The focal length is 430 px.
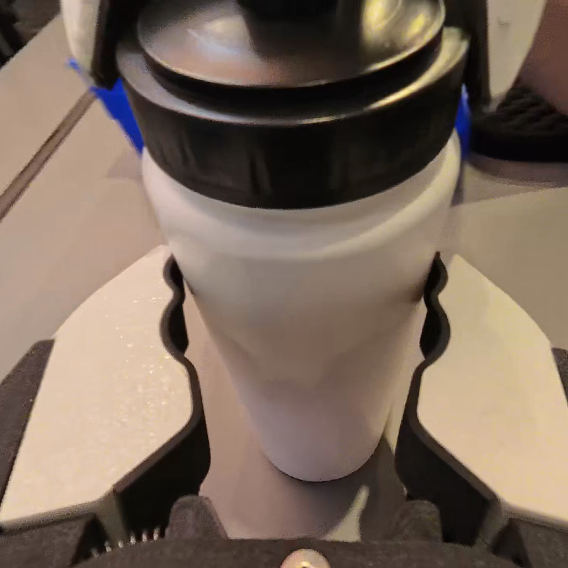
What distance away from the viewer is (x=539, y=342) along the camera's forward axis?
0.288 feet

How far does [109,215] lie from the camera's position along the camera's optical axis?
1.241ft

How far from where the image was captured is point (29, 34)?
97.89 inches

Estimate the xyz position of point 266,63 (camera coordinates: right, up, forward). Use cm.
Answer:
(-0.2, 3.3, 6.4)

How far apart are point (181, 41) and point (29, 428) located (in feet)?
0.22

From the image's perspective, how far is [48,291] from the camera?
338 millimetres

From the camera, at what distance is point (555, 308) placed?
0.846 feet

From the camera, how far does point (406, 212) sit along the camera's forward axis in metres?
0.08

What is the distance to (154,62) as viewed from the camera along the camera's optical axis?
0.07 meters

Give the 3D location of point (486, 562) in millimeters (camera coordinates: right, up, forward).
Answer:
(24, -33, 51)

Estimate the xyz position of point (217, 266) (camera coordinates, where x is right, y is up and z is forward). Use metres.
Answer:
(-0.013, 0.004, 0.089)

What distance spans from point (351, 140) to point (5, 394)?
7.3cm

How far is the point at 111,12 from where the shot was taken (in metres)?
0.08

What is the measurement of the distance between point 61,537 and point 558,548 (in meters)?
0.07

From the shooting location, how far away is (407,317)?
0.12 meters
